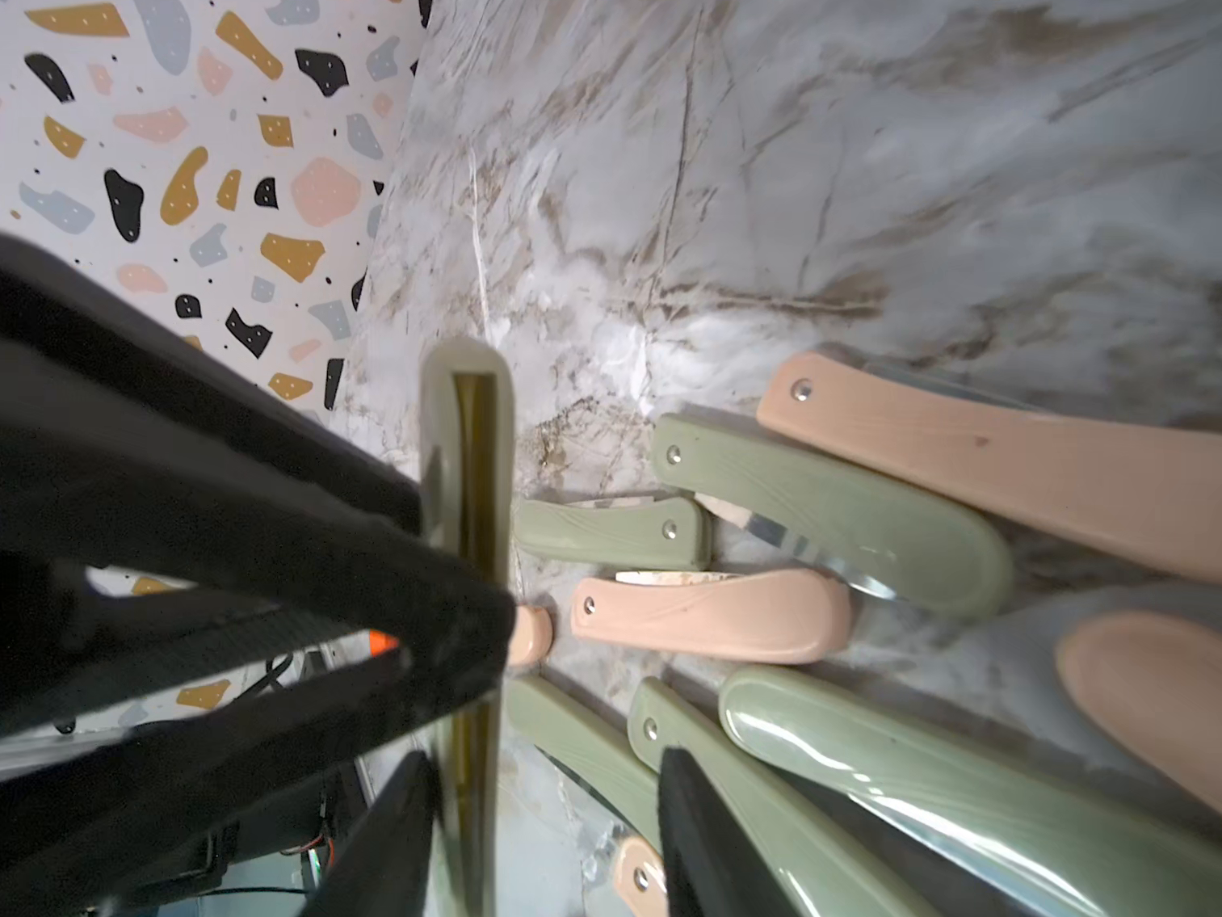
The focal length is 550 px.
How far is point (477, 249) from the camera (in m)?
0.318
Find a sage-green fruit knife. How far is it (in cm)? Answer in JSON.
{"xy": [1150, 891], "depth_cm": 8.8}
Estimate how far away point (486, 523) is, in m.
0.073
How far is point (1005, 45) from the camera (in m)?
0.125
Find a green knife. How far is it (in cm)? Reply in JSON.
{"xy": [864, 911], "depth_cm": 11.2}
